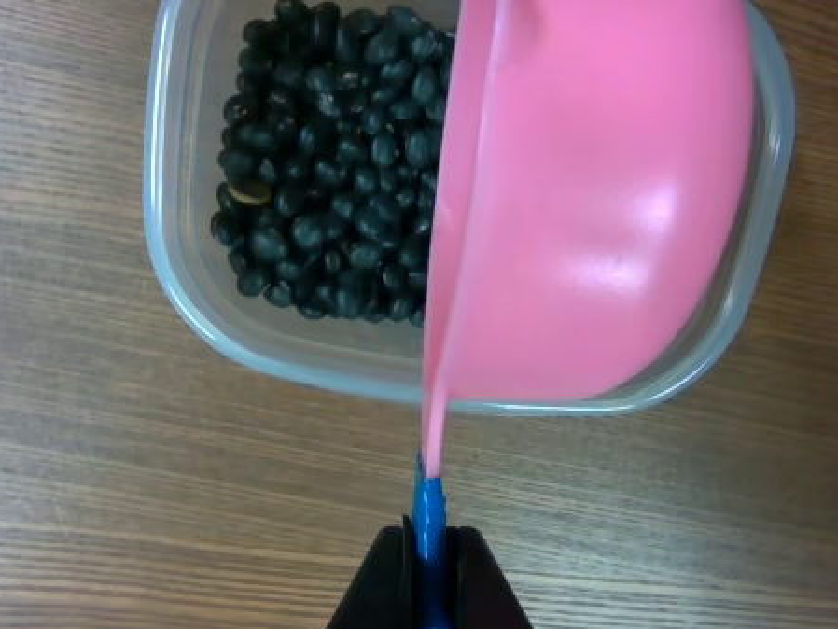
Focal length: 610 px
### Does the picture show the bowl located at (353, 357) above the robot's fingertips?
Yes.

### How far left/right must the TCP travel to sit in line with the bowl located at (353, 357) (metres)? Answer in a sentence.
Measured sideways from the fingers, the position of the bowl located at (353, 357) is 0.022 metres to the left.

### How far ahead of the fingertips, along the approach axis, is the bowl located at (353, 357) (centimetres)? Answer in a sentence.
The forward distance from the fingertips along the approach axis to the bowl located at (353, 357) is 7.4 centimetres.

